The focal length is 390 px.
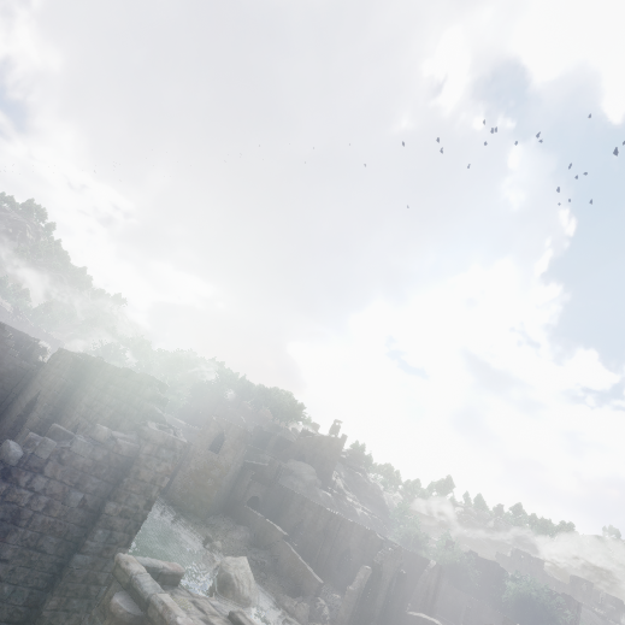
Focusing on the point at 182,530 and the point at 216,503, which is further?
the point at 216,503

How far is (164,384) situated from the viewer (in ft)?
45.3

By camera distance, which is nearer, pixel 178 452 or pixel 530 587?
pixel 178 452

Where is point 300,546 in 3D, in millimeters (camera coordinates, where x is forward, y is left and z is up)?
(47831, 1726, -30258)

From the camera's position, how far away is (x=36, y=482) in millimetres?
9193

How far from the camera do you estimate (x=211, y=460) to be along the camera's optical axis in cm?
4621

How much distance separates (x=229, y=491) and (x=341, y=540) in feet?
49.3

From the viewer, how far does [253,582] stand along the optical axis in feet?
106

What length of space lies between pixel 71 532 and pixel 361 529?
141 feet

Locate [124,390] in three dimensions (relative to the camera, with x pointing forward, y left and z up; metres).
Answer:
(14.26, 7.29, -3.09)

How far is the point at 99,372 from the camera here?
17.1m

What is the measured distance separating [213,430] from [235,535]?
12629 mm

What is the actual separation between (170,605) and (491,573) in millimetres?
85681

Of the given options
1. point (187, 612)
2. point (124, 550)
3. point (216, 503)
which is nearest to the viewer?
point (187, 612)

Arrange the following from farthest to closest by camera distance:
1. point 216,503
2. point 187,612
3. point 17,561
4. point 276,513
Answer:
point 276,513, point 216,503, point 17,561, point 187,612

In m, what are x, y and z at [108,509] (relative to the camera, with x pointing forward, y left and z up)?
(10.07, 5.69, -5.54)

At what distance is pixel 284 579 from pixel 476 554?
55.6 m

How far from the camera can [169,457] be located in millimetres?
11322

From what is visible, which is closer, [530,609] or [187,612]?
[187,612]

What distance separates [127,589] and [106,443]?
466 cm

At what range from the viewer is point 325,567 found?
45.0 metres

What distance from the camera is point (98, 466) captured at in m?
10.2

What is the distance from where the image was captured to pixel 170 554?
111 feet
